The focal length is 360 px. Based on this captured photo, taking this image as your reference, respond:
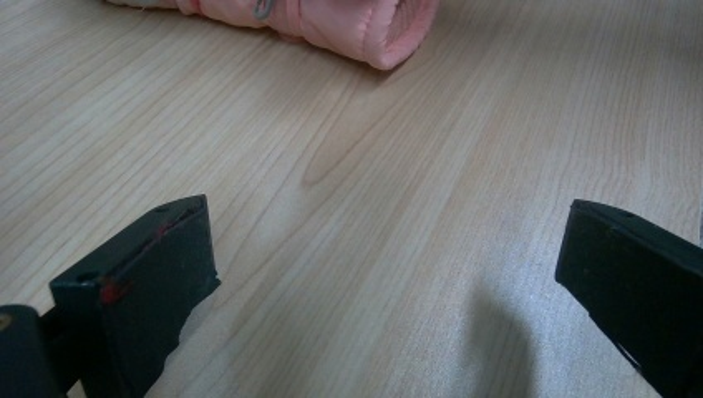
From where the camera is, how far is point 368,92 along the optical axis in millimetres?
155

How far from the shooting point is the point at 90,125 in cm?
14.6

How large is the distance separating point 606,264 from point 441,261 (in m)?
0.048

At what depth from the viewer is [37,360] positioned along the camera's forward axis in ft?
0.164

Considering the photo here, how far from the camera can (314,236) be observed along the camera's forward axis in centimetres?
11.9

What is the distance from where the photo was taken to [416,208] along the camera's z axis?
125 millimetres

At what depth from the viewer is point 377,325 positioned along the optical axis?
104 millimetres

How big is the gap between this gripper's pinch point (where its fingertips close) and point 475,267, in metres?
0.033

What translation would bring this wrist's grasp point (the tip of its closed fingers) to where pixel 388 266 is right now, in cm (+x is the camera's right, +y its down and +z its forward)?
(0.2, 1.4, 0.0)

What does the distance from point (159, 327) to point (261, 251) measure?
0.048 metres

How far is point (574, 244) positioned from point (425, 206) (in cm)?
5.1

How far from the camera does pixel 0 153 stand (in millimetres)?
138

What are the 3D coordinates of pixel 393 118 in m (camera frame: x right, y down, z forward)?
(0.017, -0.033, 0.147)

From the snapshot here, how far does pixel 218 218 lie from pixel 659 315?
4.63 inches

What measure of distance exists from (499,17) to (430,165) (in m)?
0.106

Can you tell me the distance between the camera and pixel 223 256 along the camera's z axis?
0.379 feet

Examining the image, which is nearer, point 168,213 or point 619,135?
point 168,213

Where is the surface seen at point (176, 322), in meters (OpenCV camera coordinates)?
(-0.037, 0.026, 0.076)

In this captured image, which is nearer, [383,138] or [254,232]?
[254,232]

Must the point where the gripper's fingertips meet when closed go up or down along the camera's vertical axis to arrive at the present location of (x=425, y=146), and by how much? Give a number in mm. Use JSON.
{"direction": "up", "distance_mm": 28}

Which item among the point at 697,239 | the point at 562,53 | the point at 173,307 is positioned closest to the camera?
the point at 173,307

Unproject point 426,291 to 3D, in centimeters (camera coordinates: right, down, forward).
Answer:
(2.3, 2.8, 11.0)

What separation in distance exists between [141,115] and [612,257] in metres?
0.166

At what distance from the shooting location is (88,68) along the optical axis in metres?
0.164

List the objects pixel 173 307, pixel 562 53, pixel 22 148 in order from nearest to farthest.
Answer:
1. pixel 173 307
2. pixel 22 148
3. pixel 562 53

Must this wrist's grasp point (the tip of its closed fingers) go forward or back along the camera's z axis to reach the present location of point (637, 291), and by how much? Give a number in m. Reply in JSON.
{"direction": "back", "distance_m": 0.046}

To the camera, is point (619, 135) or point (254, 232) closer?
point (254, 232)
